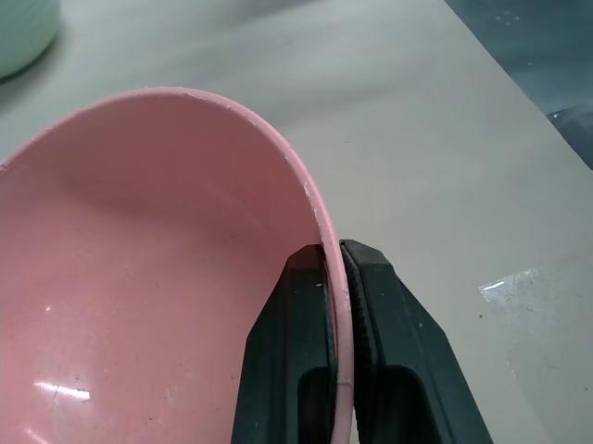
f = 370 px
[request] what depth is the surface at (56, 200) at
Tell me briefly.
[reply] Somewhere near 138 millimetres.
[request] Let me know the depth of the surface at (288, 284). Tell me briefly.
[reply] 69 millimetres or so.
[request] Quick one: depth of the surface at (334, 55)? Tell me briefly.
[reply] About 221 millimetres.
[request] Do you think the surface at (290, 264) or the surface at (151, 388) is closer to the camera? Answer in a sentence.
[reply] The surface at (290, 264) sits closer.
